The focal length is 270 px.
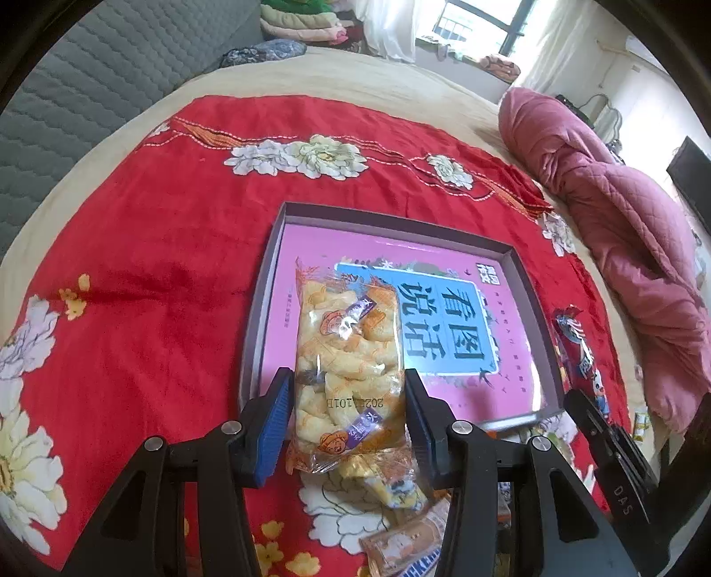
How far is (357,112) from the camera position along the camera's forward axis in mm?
475

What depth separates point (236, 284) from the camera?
9.15 inches

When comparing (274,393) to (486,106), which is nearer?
(274,393)

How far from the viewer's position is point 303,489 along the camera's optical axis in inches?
6.34

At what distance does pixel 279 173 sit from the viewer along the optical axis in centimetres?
33.2

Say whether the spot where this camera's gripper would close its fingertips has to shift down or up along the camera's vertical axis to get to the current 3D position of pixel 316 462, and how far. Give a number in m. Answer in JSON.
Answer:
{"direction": "down", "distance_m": 0.027}

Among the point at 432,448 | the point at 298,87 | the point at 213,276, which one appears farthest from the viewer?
the point at 298,87

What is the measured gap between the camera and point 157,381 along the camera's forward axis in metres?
0.171

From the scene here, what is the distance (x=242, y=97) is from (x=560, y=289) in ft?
2.336

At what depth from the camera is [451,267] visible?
0.310 m

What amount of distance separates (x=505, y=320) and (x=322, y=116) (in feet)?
1.538

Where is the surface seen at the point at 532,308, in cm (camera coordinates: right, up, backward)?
(22.2, -0.5, -28.0)

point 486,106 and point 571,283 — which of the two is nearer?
point 571,283

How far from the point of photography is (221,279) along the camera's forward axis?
0.229 metres

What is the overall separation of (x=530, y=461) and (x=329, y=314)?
9.5 centimetres

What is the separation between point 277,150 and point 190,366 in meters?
0.328

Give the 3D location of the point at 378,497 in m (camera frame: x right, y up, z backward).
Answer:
(0.018, -0.122, -0.142)

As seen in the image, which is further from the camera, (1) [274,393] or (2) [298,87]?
(2) [298,87]

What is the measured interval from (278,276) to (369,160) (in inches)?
9.97

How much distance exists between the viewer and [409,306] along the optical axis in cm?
26.5

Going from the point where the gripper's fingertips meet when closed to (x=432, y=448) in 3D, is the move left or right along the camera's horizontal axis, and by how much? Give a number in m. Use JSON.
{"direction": "right", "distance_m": 0.024}

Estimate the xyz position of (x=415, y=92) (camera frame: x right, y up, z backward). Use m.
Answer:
(0.232, 0.752, -0.742)

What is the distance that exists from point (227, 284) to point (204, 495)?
207mm

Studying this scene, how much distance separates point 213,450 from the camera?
2.55 inches

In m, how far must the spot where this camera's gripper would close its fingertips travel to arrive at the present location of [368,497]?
0.117

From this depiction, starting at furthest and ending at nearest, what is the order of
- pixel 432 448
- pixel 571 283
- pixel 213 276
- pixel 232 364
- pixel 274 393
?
1. pixel 571 283
2. pixel 213 276
3. pixel 232 364
4. pixel 274 393
5. pixel 432 448

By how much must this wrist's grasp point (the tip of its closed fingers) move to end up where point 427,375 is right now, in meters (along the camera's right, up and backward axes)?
(0.068, -0.028, -0.098)
